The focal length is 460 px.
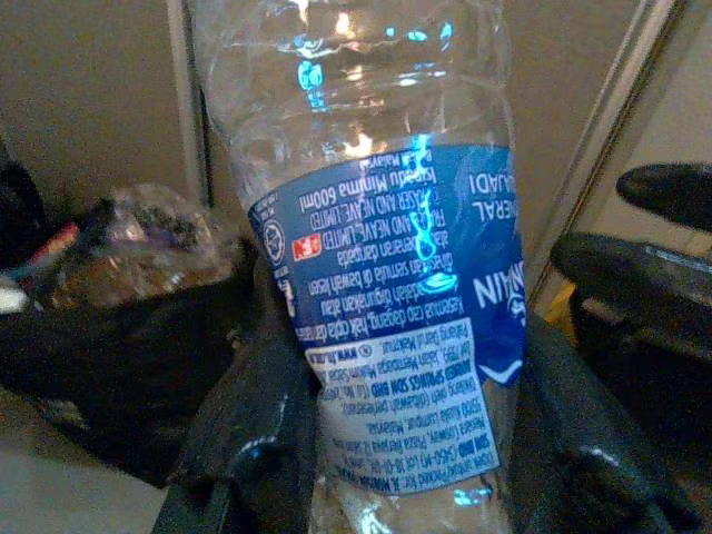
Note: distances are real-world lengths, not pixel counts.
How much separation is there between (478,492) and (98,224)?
82.8 cm

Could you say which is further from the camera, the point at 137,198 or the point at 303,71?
the point at 137,198

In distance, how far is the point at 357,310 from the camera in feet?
0.211

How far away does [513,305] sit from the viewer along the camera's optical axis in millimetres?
69

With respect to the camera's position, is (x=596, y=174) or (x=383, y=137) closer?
(x=383, y=137)

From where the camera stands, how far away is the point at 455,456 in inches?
2.67

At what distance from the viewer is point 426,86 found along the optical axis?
68 mm

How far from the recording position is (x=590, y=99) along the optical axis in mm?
540

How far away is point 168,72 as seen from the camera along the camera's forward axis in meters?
0.736

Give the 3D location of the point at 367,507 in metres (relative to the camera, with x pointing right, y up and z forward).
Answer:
(0.001, -0.039, 0.073)

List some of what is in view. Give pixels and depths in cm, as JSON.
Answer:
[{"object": "bottle", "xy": [383, 267], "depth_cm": 6.3}]

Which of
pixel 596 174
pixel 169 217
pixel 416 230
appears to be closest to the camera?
pixel 416 230

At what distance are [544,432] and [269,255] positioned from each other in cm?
4.8

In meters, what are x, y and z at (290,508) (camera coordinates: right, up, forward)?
(-0.010, -0.035, 0.065)

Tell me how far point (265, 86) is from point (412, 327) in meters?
0.044

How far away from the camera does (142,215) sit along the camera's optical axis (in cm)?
78.5

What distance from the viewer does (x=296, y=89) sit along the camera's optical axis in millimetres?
69
